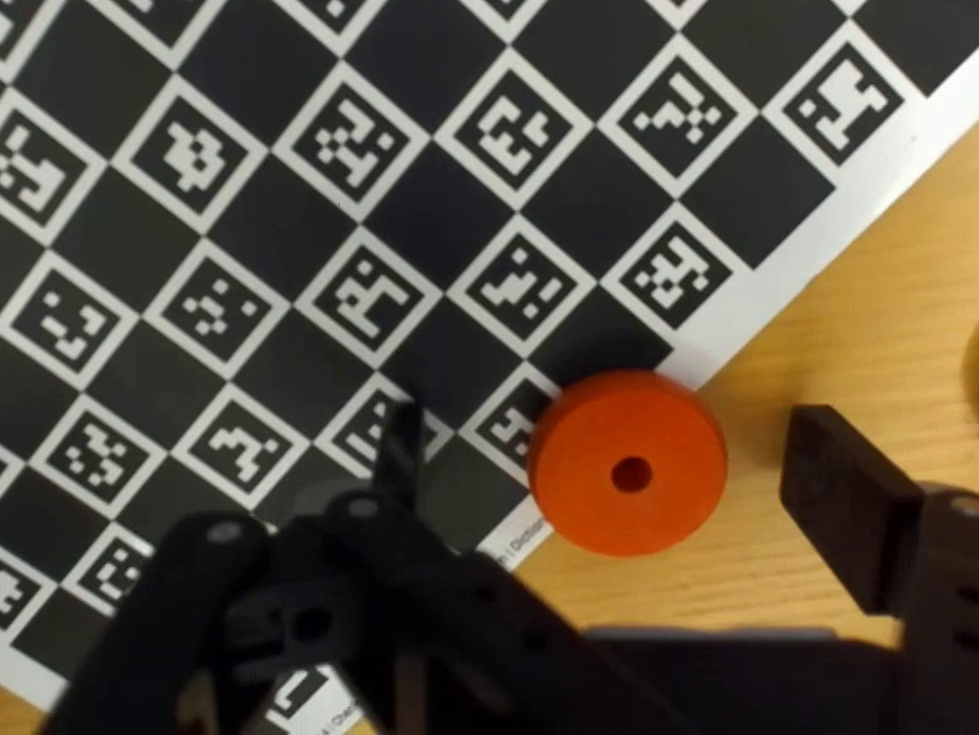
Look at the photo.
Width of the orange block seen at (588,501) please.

3.6 centimetres.

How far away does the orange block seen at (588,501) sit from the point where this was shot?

15.6 centimetres.

